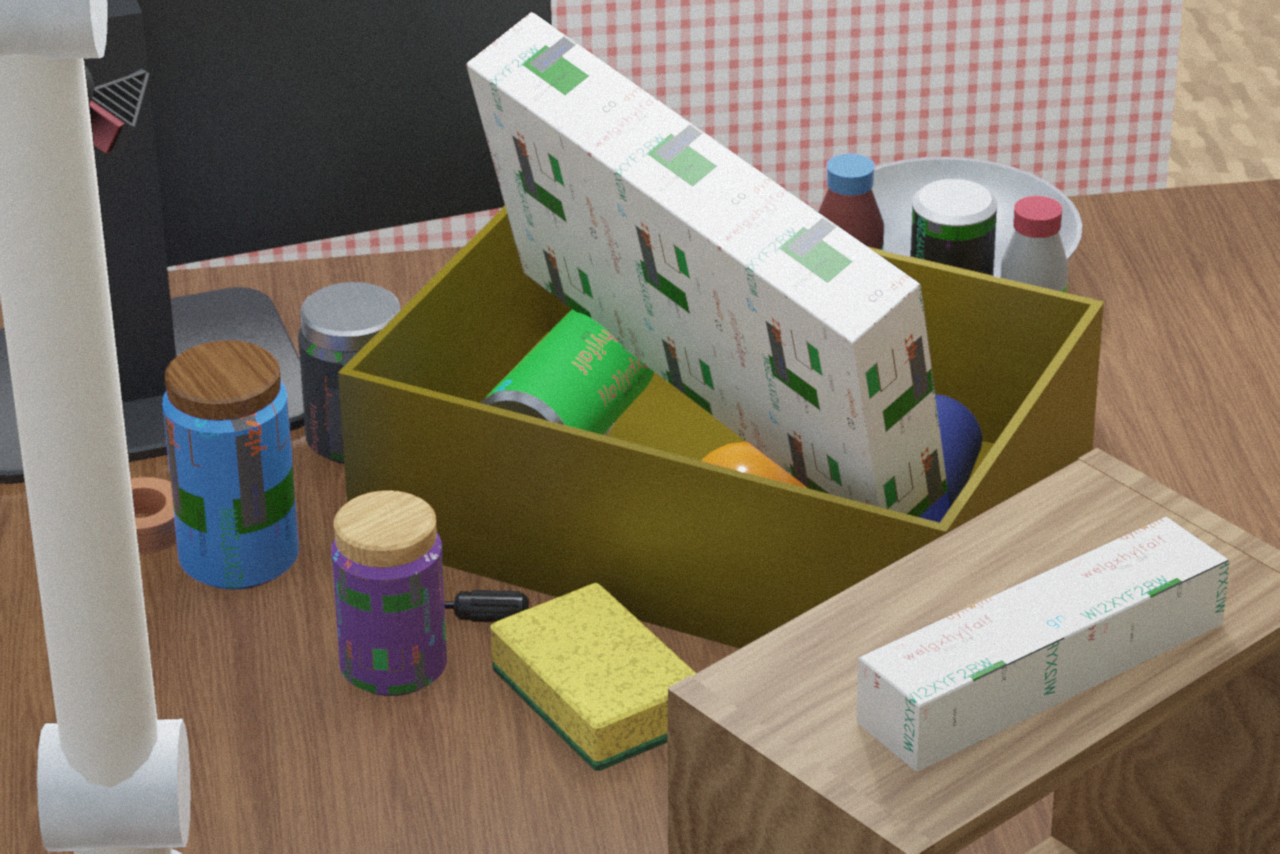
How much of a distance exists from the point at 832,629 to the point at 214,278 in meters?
0.862

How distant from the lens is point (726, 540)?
1.980 metres

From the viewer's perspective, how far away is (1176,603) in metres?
1.580

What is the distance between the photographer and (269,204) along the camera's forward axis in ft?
7.241

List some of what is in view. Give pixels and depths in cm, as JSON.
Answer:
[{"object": "box", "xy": [712, 273], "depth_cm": 192.0}]

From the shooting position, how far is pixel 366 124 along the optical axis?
219.9cm

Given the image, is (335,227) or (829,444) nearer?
(829,444)

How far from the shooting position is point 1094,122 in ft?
9.067

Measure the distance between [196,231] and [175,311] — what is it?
12.1 centimetres

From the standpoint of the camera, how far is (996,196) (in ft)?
7.860

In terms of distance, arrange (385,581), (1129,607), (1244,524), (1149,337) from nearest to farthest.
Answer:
(1129,607)
(385,581)
(1244,524)
(1149,337)

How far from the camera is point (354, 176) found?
2.216 m

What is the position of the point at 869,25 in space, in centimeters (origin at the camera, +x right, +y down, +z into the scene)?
(17.6, -30.8, 268.6)

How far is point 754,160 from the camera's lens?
273.8 cm

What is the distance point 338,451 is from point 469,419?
0.173m

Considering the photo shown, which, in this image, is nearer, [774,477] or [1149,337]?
[774,477]

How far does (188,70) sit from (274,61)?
0.177 feet

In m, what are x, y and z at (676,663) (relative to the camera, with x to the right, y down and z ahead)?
(0.020, 0.132, 1.953)
